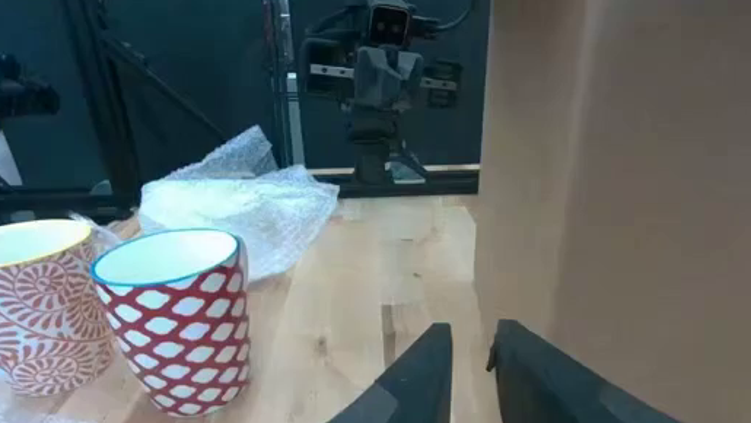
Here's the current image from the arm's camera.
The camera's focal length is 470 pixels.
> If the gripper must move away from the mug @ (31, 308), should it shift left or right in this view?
right
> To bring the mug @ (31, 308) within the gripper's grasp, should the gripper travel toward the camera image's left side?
yes
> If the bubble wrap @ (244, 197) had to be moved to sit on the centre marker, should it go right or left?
right
